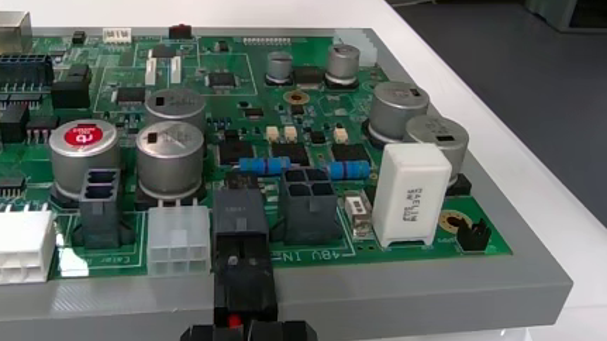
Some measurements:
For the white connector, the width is 0.6 inches.
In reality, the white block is 0.6 inches wide.
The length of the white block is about 1.0 inches.
